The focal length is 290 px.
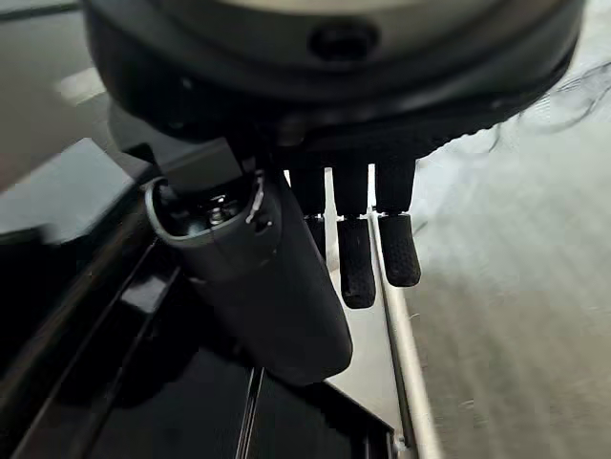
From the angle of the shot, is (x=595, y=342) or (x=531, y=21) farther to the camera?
(x=595, y=342)

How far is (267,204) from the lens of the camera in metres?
0.06

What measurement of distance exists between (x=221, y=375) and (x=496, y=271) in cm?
70.4

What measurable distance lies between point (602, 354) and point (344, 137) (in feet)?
2.25

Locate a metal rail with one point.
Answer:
(407, 353)

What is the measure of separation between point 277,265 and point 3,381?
113mm

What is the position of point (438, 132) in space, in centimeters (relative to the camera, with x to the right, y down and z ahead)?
(3.0, -2.4, 6.5)

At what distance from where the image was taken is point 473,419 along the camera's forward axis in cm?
52.3

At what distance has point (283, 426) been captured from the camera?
215 millimetres

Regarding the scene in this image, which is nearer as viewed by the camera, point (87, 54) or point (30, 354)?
point (30, 354)

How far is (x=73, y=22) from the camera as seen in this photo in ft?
0.65

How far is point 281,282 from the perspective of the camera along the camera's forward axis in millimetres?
70

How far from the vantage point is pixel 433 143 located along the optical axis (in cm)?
8.1

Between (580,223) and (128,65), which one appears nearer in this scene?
(128,65)

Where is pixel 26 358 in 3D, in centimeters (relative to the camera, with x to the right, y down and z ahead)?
(-10.5, 4.5, 10.8)

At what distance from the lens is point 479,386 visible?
1.806ft

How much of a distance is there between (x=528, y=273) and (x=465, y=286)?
0.418 feet

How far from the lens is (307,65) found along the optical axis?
0.04 meters
